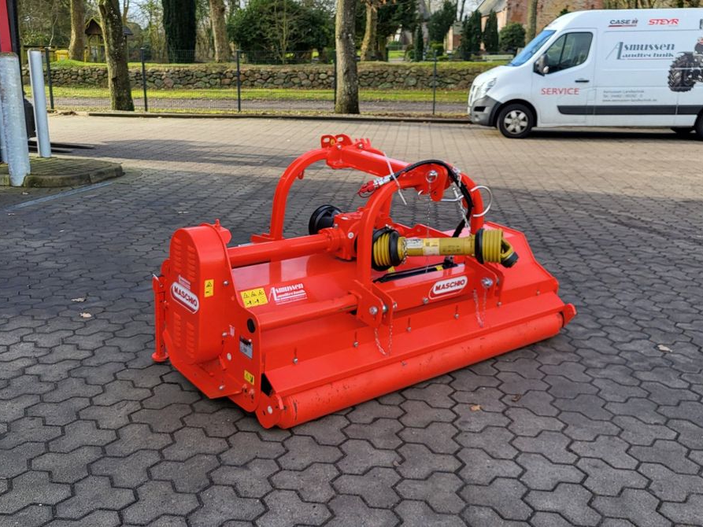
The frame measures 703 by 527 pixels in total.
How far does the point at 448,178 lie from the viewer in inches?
169

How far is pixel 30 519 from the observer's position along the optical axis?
2.85 metres

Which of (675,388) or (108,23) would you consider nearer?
(675,388)

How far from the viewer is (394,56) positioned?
178 ft

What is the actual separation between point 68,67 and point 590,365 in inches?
1211

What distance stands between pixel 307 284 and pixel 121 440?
131cm

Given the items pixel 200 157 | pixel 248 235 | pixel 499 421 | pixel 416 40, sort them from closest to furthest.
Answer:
pixel 499 421 → pixel 248 235 → pixel 200 157 → pixel 416 40

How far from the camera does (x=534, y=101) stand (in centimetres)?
1566

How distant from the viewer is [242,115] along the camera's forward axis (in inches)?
819

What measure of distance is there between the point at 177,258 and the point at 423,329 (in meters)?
1.52

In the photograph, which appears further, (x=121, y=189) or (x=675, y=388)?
(x=121, y=189)

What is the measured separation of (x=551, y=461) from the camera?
3.40m

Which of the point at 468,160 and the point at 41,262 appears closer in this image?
the point at 41,262

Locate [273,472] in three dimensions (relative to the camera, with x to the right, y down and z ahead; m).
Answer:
(-0.36, 0.96, 3.25)

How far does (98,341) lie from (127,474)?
1648 millimetres

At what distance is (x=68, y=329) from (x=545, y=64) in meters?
13.2

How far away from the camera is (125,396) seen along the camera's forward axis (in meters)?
3.91

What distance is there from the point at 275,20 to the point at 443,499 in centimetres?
3373

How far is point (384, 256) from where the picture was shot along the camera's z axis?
4.06 meters

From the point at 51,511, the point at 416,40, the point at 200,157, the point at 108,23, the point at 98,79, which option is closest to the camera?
the point at 51,511

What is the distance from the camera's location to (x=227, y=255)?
361 centimetres

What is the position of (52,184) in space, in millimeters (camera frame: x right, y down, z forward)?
(-4082, -1079, 9581)

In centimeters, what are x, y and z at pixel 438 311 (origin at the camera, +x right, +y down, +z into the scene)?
(53, 29, 433)
